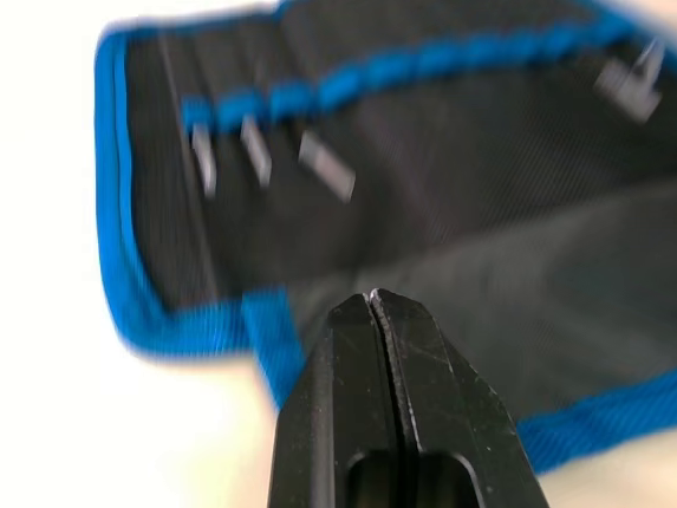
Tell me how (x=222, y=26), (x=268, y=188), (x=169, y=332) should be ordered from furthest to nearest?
(x=222, y=26)
(x=268, y=188)
(x=169, y=332)

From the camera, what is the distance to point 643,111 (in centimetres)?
16.5

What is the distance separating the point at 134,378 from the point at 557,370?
0.325 feet

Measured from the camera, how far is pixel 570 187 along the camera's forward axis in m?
0.14

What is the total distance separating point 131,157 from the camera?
145mm

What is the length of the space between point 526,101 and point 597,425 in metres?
0.12

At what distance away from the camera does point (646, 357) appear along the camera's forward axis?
110 millimetres

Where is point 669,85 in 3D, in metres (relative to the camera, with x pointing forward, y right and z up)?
(0.170, 0.120, 0.061)

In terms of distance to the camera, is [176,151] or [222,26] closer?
[176,151]

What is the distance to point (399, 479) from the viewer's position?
0.187 feet

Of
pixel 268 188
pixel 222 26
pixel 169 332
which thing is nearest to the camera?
pixel 169 332

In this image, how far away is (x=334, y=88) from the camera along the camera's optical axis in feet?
0.54

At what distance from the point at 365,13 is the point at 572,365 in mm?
161

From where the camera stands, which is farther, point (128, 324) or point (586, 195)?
point (586, 195)

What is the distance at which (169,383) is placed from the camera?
4.12 inches

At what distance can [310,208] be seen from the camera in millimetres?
137

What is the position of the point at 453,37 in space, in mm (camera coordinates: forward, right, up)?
(186, 46, 87)

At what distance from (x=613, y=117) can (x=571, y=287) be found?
0.258ft

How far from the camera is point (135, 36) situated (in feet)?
0.64

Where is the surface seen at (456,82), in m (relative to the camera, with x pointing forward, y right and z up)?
(0.175, 0.044, 0.064)

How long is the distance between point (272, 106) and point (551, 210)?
0.10m

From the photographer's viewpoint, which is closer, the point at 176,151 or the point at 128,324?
the point at 128,324

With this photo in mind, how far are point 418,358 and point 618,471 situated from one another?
0.06 m
